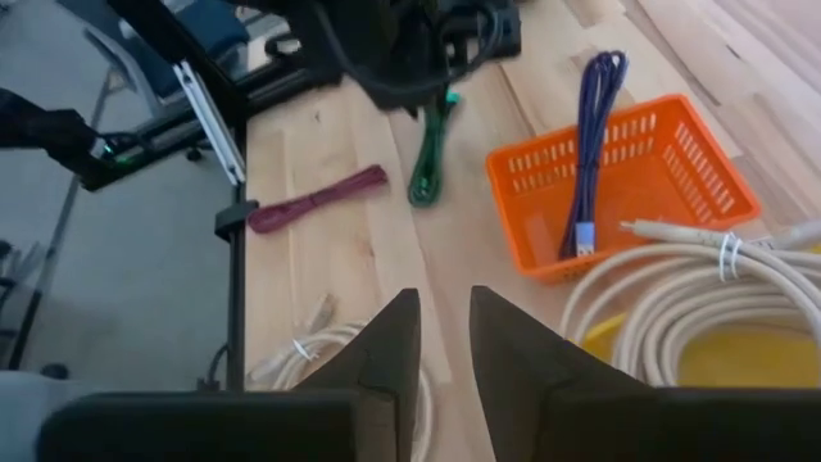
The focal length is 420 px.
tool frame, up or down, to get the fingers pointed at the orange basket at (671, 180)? down
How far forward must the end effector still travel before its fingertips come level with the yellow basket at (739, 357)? 0.126 m
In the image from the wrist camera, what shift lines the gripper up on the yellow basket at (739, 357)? 0.204 m right and 0.113 m down
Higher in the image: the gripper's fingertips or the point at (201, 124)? the point at (201, 124)
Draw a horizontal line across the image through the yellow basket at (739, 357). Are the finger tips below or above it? above
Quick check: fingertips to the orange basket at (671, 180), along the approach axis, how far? 0.232 m
